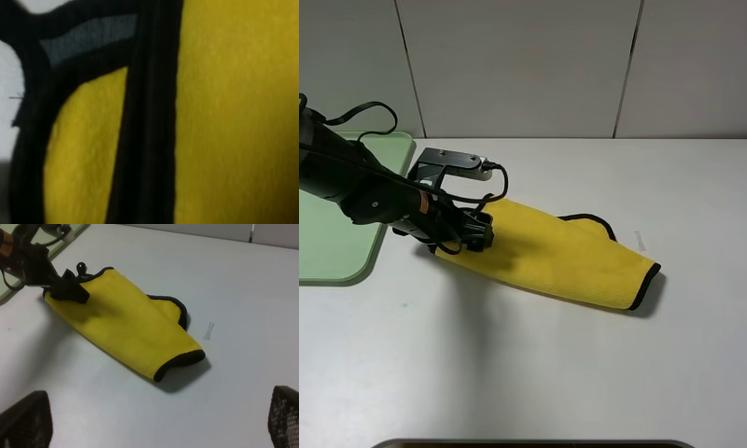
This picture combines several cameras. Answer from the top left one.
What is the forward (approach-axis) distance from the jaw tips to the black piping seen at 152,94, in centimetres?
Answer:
approximately 1.6 cm
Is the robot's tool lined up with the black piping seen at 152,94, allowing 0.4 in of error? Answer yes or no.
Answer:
no
